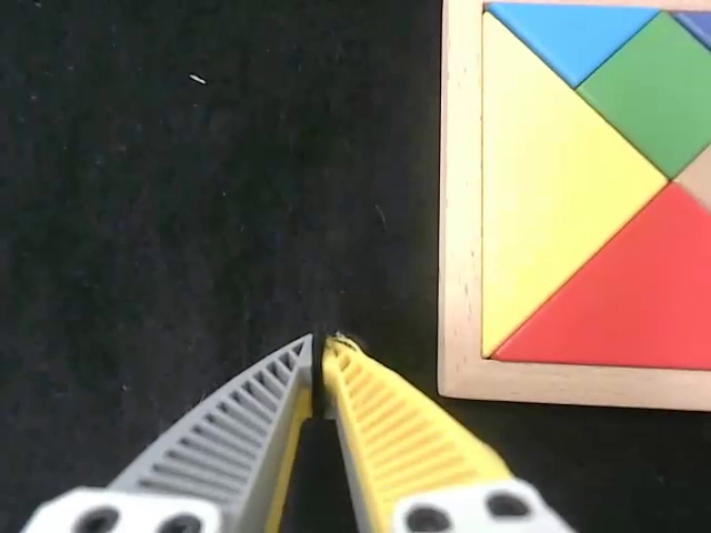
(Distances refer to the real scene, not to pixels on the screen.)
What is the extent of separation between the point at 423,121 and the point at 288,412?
88mm

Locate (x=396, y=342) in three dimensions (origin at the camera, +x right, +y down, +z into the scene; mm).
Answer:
(14, 22, 135)

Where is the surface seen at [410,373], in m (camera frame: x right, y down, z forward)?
(0.018, 0.030, 0.135)

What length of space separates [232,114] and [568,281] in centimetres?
10.3

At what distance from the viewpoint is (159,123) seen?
14.5 cm

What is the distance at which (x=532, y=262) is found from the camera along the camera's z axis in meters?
0.133

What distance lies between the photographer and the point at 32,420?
13.7 cm

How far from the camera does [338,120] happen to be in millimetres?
143

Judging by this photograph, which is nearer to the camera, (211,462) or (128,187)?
(211,462)

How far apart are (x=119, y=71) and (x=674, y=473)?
0.613 ft

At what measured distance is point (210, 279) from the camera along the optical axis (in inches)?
5.49

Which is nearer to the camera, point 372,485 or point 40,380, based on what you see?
point 372,485

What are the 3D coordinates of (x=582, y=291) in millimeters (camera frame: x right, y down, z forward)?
(62, 8, 132)

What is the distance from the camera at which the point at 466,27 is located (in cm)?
14.1

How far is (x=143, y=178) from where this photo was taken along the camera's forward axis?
0.471 feet

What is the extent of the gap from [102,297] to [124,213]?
24 mm

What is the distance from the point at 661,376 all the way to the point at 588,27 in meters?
0.095

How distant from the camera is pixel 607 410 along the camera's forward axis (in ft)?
0.432

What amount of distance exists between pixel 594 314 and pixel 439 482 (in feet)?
0.247

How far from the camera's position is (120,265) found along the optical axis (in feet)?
0.462
